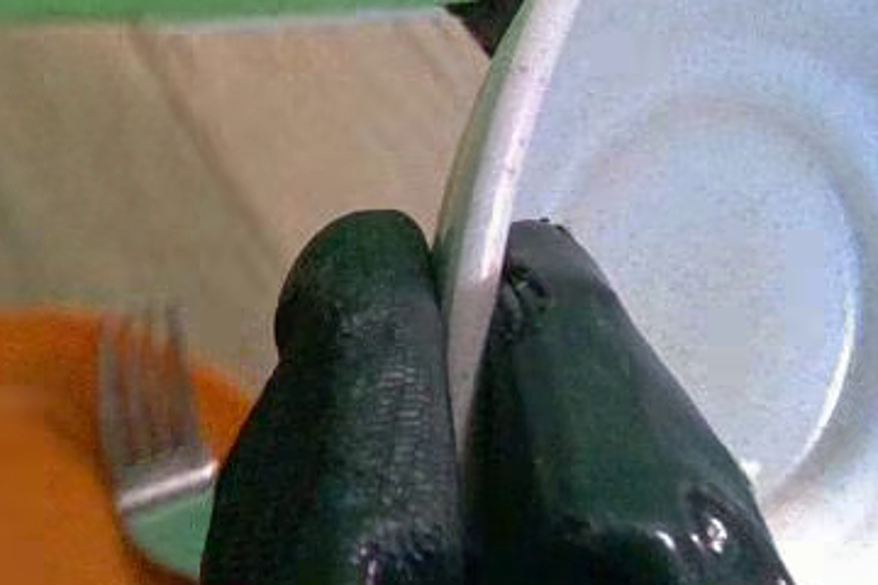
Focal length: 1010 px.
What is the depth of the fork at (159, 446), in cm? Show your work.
True span: about 2.6 cm
Edges: (103, 461), (203, 436)
Apparent span = sqrt((203 - 103)^2 + (461 - 436)^2) = 103 px
Depth = focal length * true span / apparent span = 1010 * 2.6 / 103 = 25.5 cm
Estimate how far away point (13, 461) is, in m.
0.24
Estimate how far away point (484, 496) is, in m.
0.07
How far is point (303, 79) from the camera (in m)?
0.42
